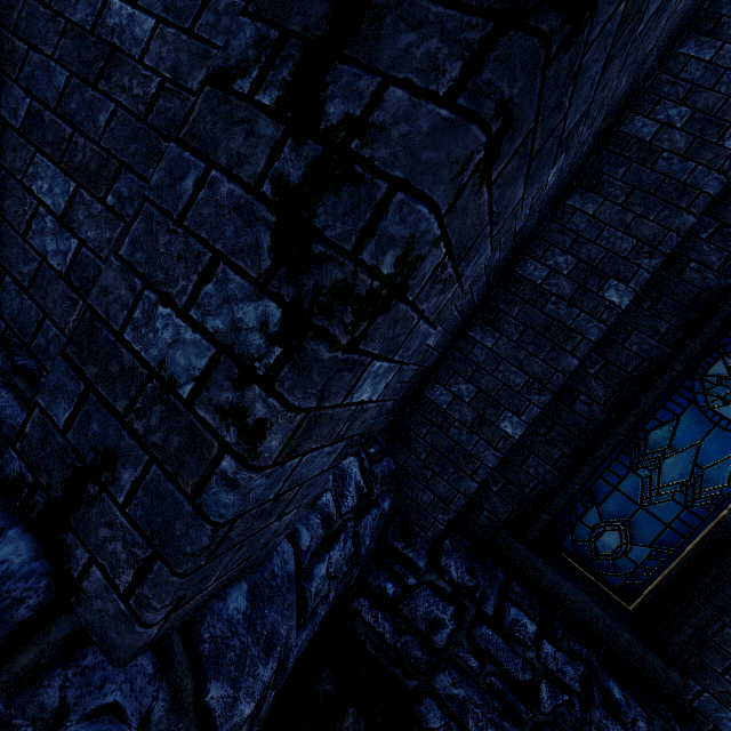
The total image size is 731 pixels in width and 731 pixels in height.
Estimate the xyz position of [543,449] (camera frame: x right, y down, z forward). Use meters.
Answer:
(1.77, 0.83, 3.63)

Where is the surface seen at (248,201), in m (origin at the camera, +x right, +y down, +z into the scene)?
(-0.30, -0.42, 0.94)

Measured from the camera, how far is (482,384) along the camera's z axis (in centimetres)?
358

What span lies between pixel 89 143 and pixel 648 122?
4199mm

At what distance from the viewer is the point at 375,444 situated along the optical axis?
3588mm

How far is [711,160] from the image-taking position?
3057 mm

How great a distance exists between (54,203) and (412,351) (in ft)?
5.70

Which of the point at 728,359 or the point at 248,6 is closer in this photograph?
the point at 248,6

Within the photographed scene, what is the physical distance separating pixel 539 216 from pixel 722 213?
1532mm

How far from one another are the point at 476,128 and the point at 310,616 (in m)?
2.43

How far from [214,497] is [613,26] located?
5.31 feet

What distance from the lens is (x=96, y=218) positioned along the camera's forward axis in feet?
5.08

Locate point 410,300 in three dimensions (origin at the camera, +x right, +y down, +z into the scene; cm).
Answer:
(13, -18, 104)

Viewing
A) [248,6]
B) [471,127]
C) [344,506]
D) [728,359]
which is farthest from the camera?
[728,359]

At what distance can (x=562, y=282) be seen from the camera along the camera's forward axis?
3.39m

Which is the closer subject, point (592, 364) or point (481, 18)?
point (481, 18)

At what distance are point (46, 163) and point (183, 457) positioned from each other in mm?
1685

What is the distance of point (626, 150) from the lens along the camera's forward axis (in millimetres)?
3264

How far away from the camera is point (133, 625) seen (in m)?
1.00

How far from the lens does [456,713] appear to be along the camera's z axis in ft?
10.2

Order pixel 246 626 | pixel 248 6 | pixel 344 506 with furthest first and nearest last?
pixel 344 506 → pixel 246 626 → pixel 248 6

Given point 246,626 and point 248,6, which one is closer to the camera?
point 248,6

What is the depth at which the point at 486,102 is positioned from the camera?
0.75 m
